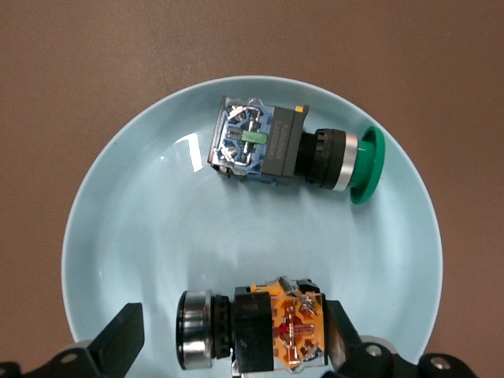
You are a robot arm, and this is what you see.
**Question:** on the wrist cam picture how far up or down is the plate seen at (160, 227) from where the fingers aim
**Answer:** up by 4.3 cm

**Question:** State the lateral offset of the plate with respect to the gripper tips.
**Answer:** left by 4.0 cm

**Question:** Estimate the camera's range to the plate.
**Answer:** around 16.4 cm

